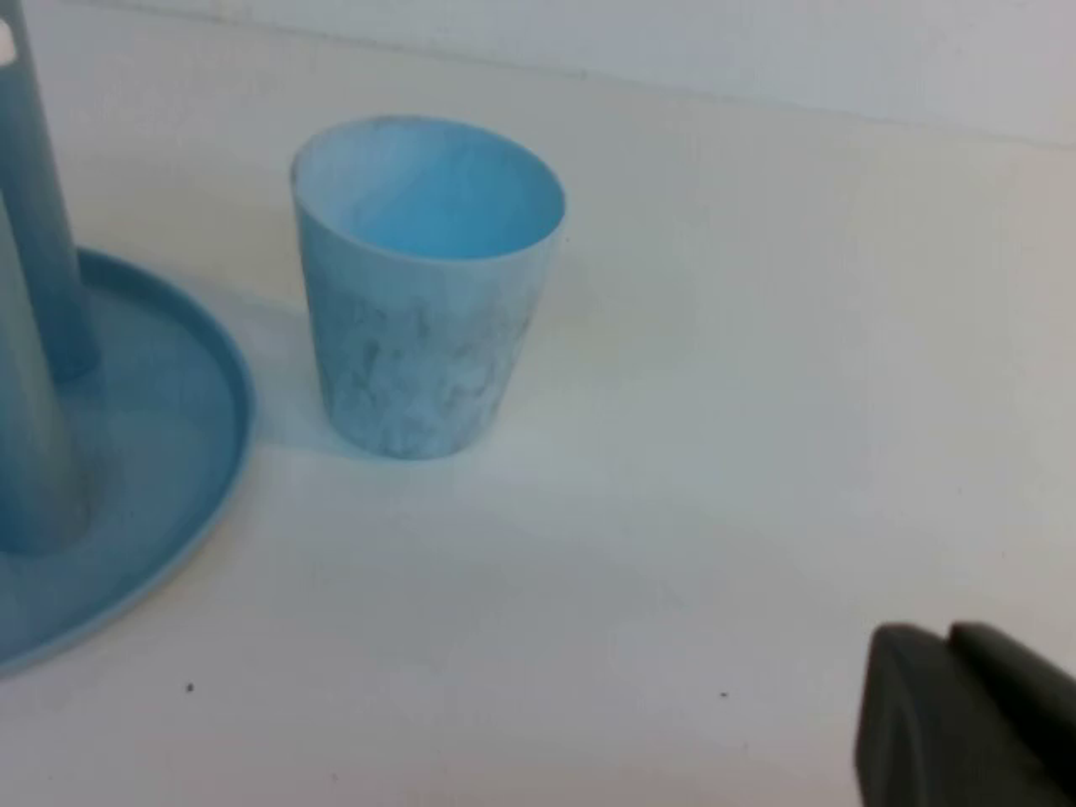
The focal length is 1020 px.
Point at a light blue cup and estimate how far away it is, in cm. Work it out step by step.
Position in the image: (431, 217)
Edge pixels: (419, 118), (461, 448)
Size in the image = √((461 - 419)² + (448 - 118)²) = 333 px
Physical size ≈ 10.2 cm
Depth = focal length · physical size / size in the image = 1020 · 10.2 / 333 = 31.2 cm
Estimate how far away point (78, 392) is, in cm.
32.1
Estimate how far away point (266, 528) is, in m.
0.30
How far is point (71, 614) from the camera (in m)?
0.26
